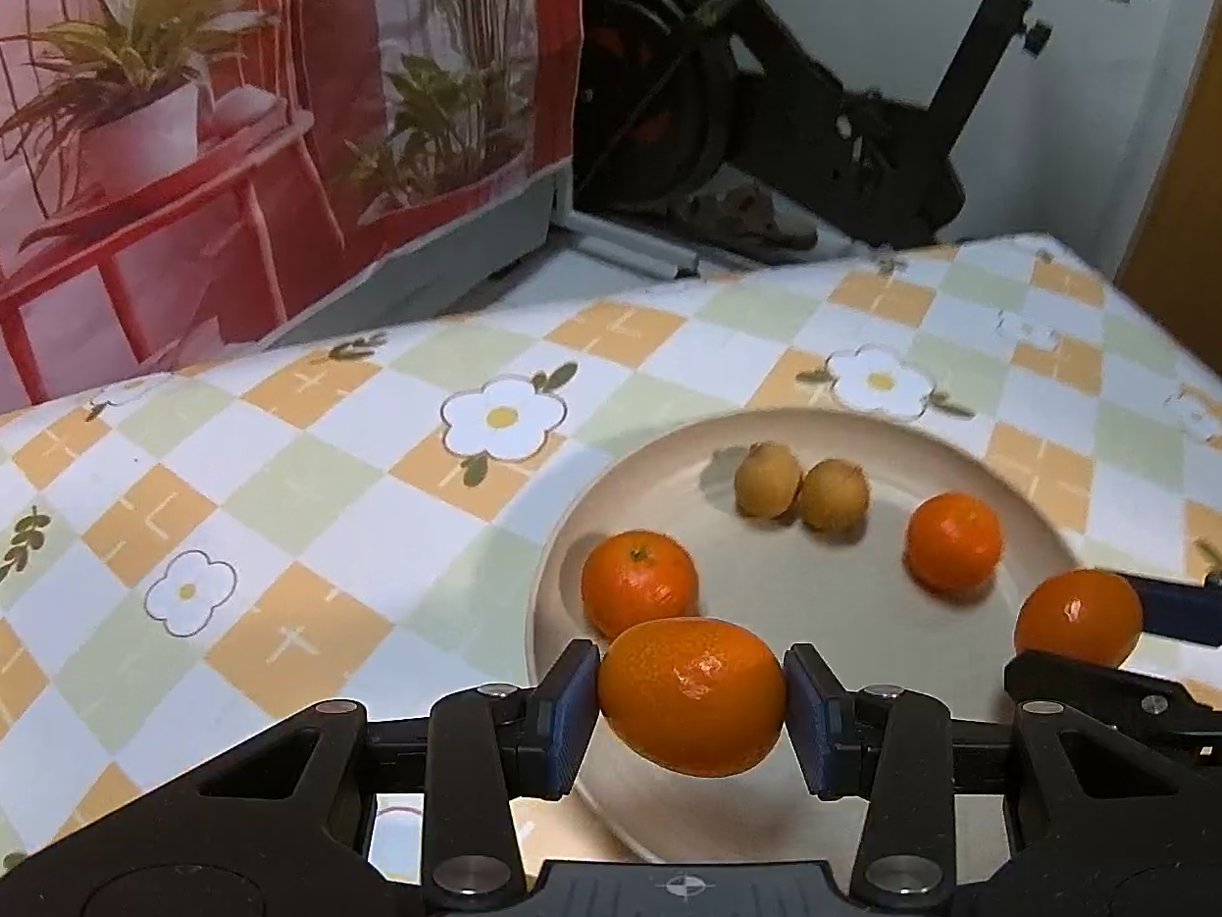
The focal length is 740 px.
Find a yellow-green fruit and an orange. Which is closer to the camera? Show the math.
Yellow-green fruit: at (770, 471), depth ≈ 26.7 cm
Orange: at (688, 691), depth ≈ 13.4 cm
Depths: 13.4 < 26.7
Closer: orange
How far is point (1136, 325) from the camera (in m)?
0.42
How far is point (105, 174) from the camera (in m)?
0.49
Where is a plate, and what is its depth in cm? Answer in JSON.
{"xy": [791, 585], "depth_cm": 25.9}
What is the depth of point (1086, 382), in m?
0.36
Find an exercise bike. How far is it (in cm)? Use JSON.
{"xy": [666, 103], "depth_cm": 111.2}
